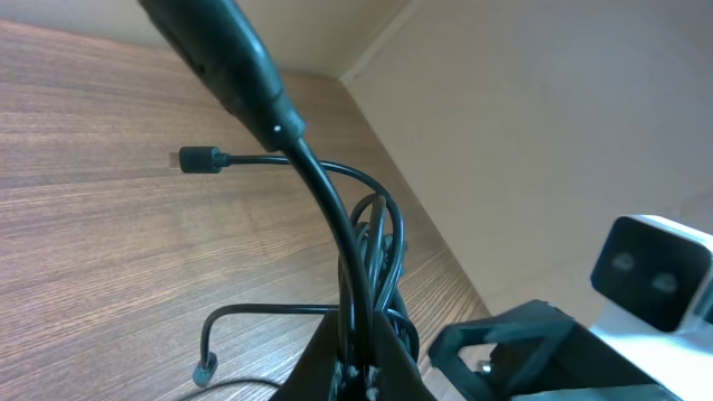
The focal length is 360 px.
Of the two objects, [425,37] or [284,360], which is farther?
[425,37]

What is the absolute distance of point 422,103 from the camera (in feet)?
2.799

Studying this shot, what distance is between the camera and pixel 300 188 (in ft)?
2.032

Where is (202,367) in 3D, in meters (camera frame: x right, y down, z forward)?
(-0.154, 0.167, 0.358)

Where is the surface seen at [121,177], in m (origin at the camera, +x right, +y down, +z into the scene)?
(-0.274, -0.027, 0.420)

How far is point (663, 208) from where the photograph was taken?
62.7 centimetres

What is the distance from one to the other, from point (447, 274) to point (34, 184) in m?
0.698

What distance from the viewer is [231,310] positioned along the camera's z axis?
1.379ft

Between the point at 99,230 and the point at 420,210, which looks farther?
the point at 420,210

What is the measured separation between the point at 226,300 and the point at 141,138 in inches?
9.37

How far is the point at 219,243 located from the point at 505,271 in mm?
613

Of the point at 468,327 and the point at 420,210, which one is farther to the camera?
the point at 420,210

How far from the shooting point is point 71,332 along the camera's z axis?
31.4 cm

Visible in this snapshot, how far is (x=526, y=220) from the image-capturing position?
2.488 feet

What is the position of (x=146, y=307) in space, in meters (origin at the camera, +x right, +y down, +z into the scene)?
(-0.213, 0.108, 0.364)

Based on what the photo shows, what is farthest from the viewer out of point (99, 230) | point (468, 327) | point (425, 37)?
point (425, 37)

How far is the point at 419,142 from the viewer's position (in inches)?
34.28

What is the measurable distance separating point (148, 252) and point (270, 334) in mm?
168

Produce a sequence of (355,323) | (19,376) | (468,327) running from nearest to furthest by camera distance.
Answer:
(355,323), (468,327), (19,376)

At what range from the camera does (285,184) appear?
0.603 m

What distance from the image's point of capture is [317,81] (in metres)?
0.870

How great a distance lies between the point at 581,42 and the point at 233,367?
2.537 feet

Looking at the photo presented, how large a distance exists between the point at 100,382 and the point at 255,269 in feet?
0.656
